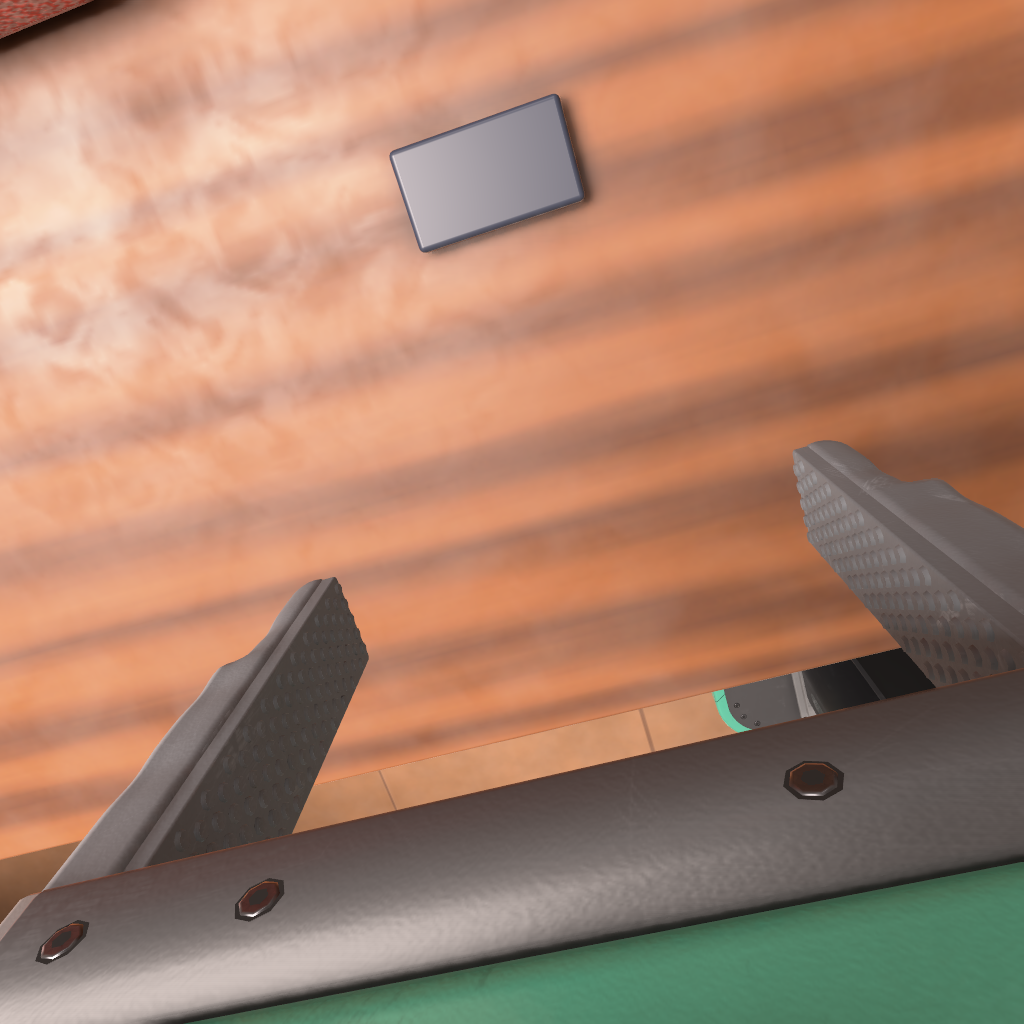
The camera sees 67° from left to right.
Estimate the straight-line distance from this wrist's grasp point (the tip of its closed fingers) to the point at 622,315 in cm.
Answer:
17.4

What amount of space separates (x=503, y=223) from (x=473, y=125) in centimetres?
3.7

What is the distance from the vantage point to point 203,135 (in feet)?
1.022

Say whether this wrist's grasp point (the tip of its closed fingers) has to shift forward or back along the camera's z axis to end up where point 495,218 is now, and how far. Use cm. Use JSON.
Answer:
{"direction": "forward", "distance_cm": 12.2}

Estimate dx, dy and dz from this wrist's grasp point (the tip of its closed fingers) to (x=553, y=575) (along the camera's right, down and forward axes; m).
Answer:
(0.006, 0.019, 0.183)

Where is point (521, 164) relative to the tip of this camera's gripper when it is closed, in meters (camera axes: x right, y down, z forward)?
(-0.010, -0.147, 0.115)

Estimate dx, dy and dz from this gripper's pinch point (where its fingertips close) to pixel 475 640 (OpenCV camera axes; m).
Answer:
(-0.032, 0.052, 0.196)

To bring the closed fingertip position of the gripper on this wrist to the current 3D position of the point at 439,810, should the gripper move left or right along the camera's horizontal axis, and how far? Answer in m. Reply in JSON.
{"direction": "left", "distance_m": 0.020}

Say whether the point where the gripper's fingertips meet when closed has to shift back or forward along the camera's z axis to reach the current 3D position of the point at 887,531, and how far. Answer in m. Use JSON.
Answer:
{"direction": "back", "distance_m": 0.061}

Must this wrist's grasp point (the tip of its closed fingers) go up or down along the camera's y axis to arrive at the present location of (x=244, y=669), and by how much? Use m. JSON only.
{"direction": "down", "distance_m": 0.019}

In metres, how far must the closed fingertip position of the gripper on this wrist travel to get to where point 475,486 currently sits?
0.174

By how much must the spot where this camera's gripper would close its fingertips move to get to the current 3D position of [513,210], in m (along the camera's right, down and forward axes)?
(-0.013, -0.131, 0.121)

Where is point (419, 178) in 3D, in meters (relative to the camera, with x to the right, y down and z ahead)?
(-0.036, -0.132, 0.303)

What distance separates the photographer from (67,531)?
1.221ft

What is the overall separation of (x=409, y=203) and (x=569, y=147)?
6.6 cm

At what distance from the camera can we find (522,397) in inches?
13.40

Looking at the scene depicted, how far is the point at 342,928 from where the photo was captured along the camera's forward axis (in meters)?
0.064

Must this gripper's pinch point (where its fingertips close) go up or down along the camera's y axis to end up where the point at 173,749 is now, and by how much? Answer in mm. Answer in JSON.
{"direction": "down", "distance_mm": 28}

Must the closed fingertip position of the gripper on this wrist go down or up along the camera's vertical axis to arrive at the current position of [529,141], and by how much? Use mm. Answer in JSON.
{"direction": "up", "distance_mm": 155}

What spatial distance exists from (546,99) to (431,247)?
70mm
